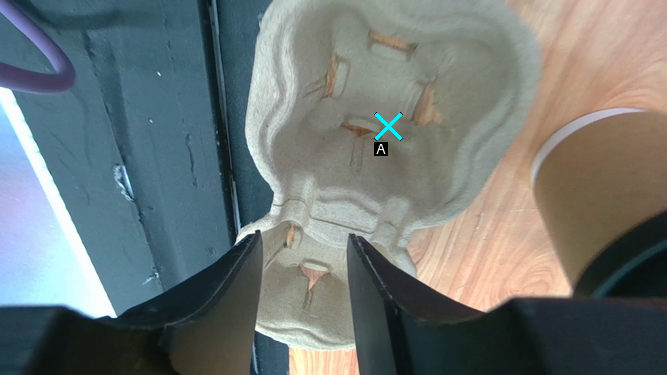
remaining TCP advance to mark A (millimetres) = 68
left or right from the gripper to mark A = right
